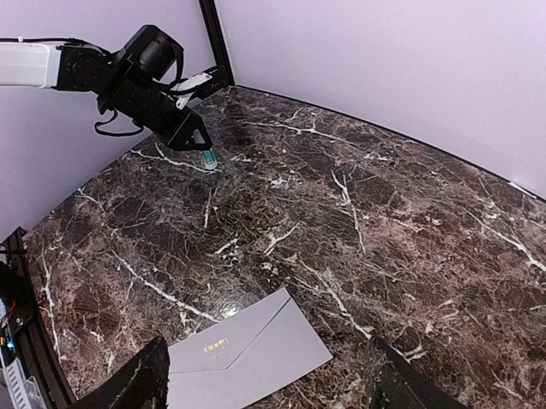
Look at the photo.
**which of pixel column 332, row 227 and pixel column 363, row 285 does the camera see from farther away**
pixel column 332, row 227

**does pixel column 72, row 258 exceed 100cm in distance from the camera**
no

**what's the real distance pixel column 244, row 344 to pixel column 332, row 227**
~20.1cm

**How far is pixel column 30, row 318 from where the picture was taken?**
~36.2cm

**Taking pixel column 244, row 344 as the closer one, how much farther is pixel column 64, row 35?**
~14.4cm

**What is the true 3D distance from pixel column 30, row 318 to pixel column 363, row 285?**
~53.3cm

